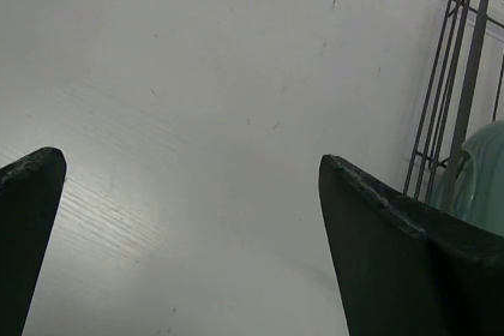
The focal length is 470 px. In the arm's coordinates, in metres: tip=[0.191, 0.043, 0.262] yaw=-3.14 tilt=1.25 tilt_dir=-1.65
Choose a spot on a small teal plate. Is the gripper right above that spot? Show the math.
Small teal plate: pixel (491, 168)
Going straight down, the gripper lands at: (126, 235)
Error right in the picture ≈ 0.245 m
Error up in the picture ≈ 0.042 m
Picture right, in the arm's axes = (cos(yaw), sin(yaw)) = (cos(-3.14), sin(-3.14)) = (-1.000, -0.002)
Picture up, in the arm's axes = (-sin(yaw), cos(yaw)) = (0.002, -1.000)
Move = error right × picture right + error up × picture up = 0.245 × (-1.000, -0.002) + 0.042 × (0.002, -1.000) = (-0.245, -0.042) m
Target = tip + move = (0.191, 0.043) + (-0.245, -0.042) = (-0.054, 0.001) m
Distance to move = √((-0.245)² + (-0.042)²) = 0.249 m
Lined up (within 0.02 m)? 0.249 ≥ 0.02, so no
